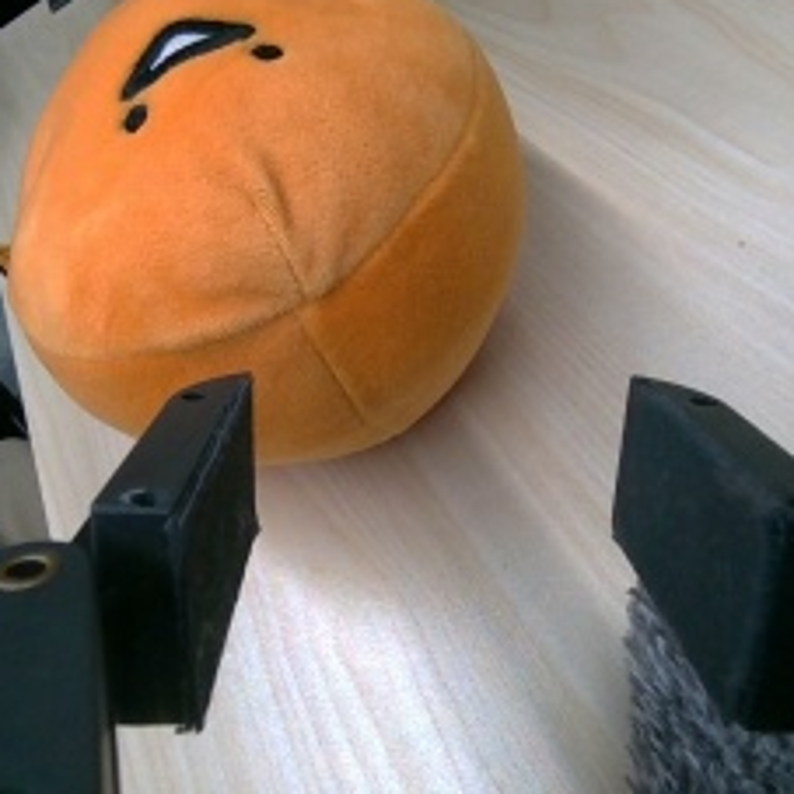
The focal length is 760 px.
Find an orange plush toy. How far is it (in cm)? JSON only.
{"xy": [274, 204], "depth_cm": 12.9}
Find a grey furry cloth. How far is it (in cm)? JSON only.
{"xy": [694, 753], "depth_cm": 12.4}
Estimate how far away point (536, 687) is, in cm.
15.4
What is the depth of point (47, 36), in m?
0.471
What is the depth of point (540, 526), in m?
0.172
